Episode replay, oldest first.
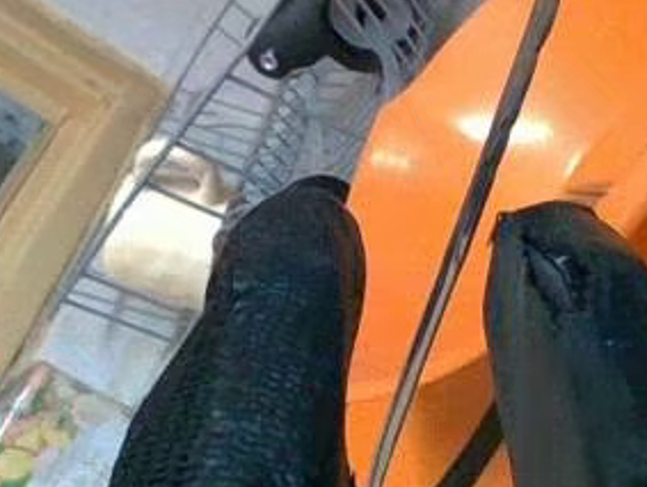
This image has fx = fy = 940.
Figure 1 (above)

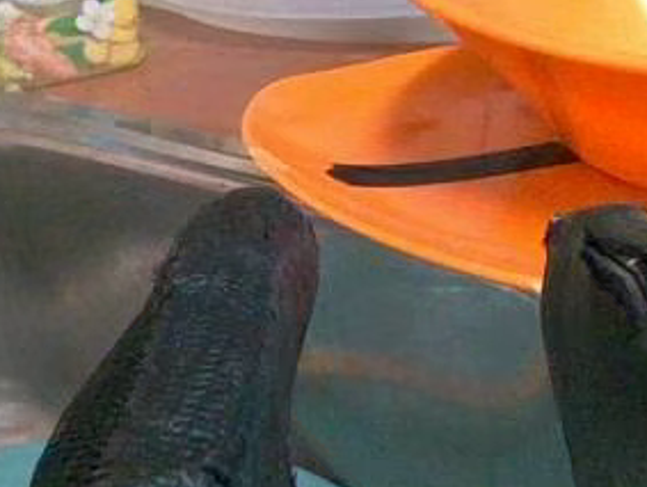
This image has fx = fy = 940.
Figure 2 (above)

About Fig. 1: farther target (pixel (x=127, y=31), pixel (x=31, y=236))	pixel (x=127, y=31)
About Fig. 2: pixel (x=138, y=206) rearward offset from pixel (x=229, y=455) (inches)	11
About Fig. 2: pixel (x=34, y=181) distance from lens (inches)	15
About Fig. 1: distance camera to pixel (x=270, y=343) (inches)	3
